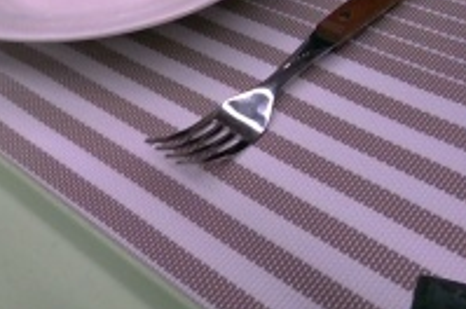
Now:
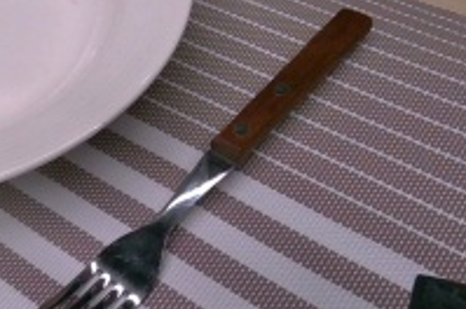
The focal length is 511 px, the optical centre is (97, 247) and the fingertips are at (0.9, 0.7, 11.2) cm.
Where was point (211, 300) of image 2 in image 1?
[315, 144]
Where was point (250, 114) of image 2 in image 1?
[348, 5]
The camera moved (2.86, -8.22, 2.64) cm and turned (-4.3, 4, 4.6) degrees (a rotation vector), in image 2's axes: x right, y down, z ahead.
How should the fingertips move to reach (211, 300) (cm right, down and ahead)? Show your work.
Same point in image 1: (315, 144)
Lens distortion: small
Without the rotation = (315, 144) rotated by (4.3, -4, -4.6) degrees = (267, 91)
Shift in y = 91 - 300 = -209 px
Pixels from centre = 91 - 247 = -156 px
Depth = (focal length * move down - pixels from centre * move ahead) / shift = (511 * (-8.22) - (-156) * 2.64) / (-209) = (-4200.42 - (-411.84)) / (-209) = -3788.58 / (-209) = 18.1 cm
Right of the camera = (x - centre x) * depth / focal length = (211 - 97) * 18.1 / 511 = 4.0 cm
Down from the camera = (y - centre y) * depth / focal length = (300 - 247) * 18.1 / 511 = 1.9 cm
Offset = (right, down, depth) - fingertips = (4.0, 1.9, 18.1) - (0.9, 0.7, 11.2) = (3.1, 1.2, 6.9) cm
Would the fingertips close on that exact spot? no
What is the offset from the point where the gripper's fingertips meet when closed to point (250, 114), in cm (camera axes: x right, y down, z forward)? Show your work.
Same point in image 1: (348, 5)
Lens distortion: small
Without the rotation = (348, 5) rotated by (4.3, -4, -4.6) degrees = (293, -54)
Shift in y = -54 - 114 = -168 px
Pixels from centre = -54 - 247 = -301 px
Depth = (focal length * move down - pixels from centre * move ahead) / shift = (511 * (-8.22) - (-301) * 2.64) / (-168) = (-4200.42 - (-794.64)) / (-168) = -3405.78 / (-168) = 20.3 cm
Right of the camera = (x - centre x) * depth / focal length = (250 - 97) * 20.3 / 511 = 6.1 cm
Down from the camera = (y - centre y) * depth / focal length = (114 - 247) * 20.3 / 511 = -5.3 cm
Offset = (right, down, depth) - fingertips = (6.1, -5.3, 20.3) - (0.9, 0.7, 11.2) = (5.2, -6.0, 9.1) cm
Would the fingertips close on that exact spot? no
